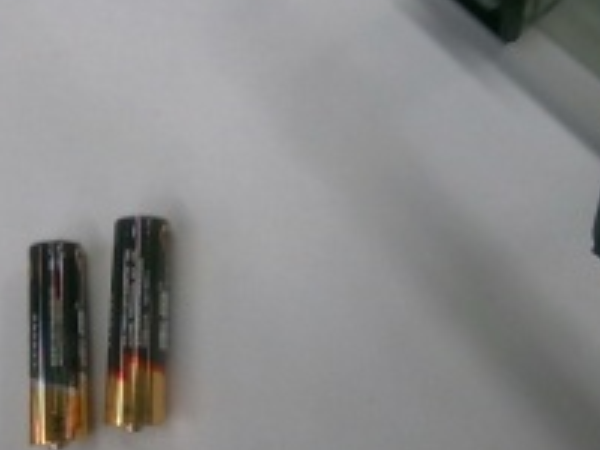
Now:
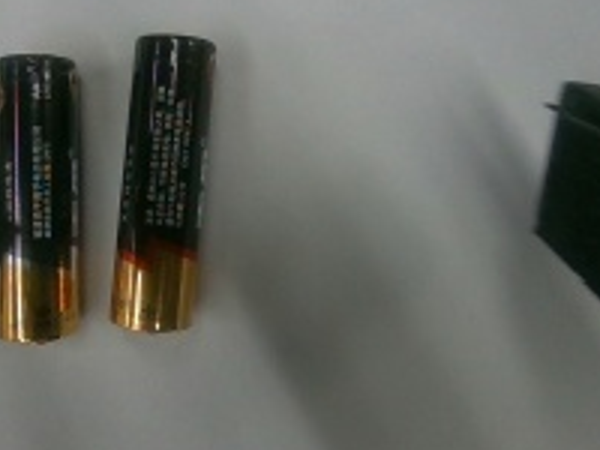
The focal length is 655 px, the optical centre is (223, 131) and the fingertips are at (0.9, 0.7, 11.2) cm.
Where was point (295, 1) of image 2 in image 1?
[223, 184]
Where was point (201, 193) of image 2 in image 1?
[163, 323]
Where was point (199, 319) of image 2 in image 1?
[173, 421]
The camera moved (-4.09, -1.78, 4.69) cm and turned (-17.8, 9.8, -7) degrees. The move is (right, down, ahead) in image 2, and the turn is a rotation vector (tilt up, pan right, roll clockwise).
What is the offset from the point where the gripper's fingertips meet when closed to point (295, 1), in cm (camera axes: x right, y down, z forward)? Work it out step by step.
In image 1: (223, 184)
Lens distortion: small
Without the rotation = (223, 184) rotated by (17.8, -9.8, 7) degrees = (114, -31)
Shift in x = 114 - 295 = -181 px
Pixels from centre = 114 - 223 = -109 px
Depth = (focal length * move right - pixels from centre * move ahead) / shift = (655 * (-4.09) - (-109) * 4.69) / (-181) = (-2678.95 - (-511.21)) / (-181) = -2167.74 / (-181) = 12.0 cm
Right of the camera = (x - centre x) * depth / focal length = (295 - 223) * 12.0 / 655 = 1.3 cm
Down from the camera = (y - centre y) * depth / focal length = (1 - 131) * 12.0 / 655 = -2.4 cm
Offset = (right, down, depth) - fingertips = (1.3, -2.4, 12.0) - (0.9, 0.7, 11.2) = (0.4, -3.1, 0.8) cm
Would closing now pinch that exact spot? no
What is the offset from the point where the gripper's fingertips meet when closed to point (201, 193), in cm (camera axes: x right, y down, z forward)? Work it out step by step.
In image 1: (163, 323)
Lens distortion: small
Without the rotation = (163, 323) rotated by (17.8, -9.8, 7) degrees = (40, 102)
Shift in x = 40 - 201 = -161 px
Pixels from centre = 40 - 223 = -183 px
Depth = (focal length * move right - pixels from centre * move ahead) / shift = (655 * (-4.09) - (-183) * 4.69) / (-161) = (-2678.95 - (-858.27)) / (-161) = -1820.68 / (-161) = 11.3 cm
Right of the camera = (x - centre x) * depth / focal length = (201 - 223) * 11.3 / 655 = -0.4 cm
Down from the camera = (y - centre y) * depth / focal length = (193 - 131) * 11.3 / 655 = 1.1 cm
Offset = (right, down, depth) - fingertips = (-0.4, 1.1, 11.3) - (0.9, 0.7, 11.2) = (-1.3, 0.4, 0.1) cm
Would closing now pinch that exact spot? yes
